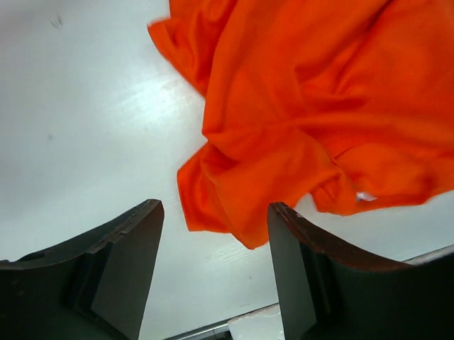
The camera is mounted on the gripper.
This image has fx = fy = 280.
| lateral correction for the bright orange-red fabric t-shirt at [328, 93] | right |
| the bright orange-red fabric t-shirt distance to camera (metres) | 0.306 |
